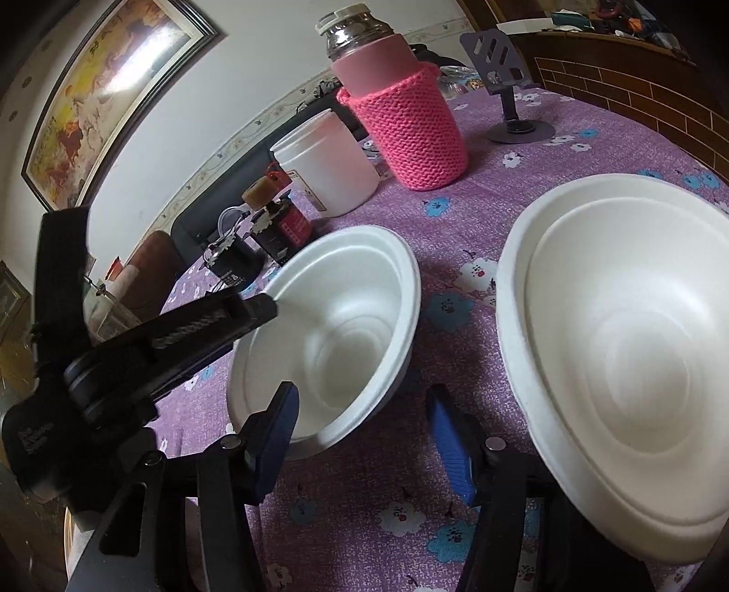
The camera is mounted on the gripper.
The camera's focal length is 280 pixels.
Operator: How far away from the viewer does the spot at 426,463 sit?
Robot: 4.4in
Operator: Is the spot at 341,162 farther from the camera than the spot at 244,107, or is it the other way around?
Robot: the spot at 244,107
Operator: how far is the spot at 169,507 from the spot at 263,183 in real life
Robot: 10.5in
